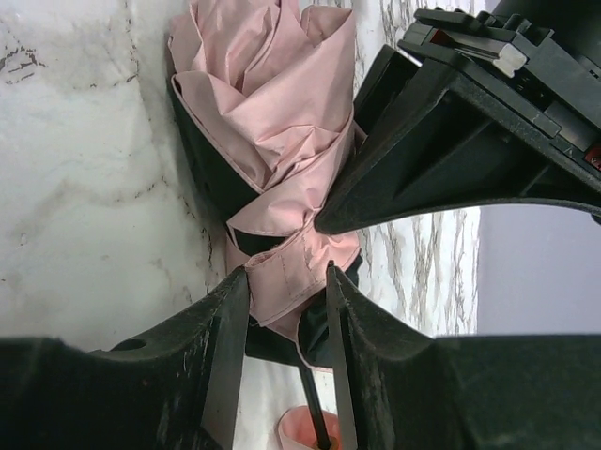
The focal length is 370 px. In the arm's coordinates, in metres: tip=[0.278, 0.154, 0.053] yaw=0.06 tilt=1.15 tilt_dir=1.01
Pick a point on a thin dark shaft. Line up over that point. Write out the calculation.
Thin dark shaft: at (317, 419)
Spot straight below the gripper: (288, 275)
Offset right in the image ≈ 0.044 m
Offset up in the image ≈ -0.086 m
Image right, in the arm's axes = (cos(yaw), sin(yaw)) = (cos(0.06), sin(0.06)) = (0.998, 0.060)
Image up, in the arm's axes = (-sin(yaw), cos(yaw)) = (-0.060, 0.998)
Move = offset right × image right + offset up × image up = 0.044 × (0.998, 0.060) + (-0.086) × (-0.060, 0.998) = (0.049, -0.083) m
Goal = tip + move = (0.278, 0.154) + (0.049, -0.083) = (0.327, 0.071) m
Distance to move = √(0.049² + (-0.083)²) = 0.096 m
Lined up already (within 0.02 m)? 0.096 ≥ 0.02, so no
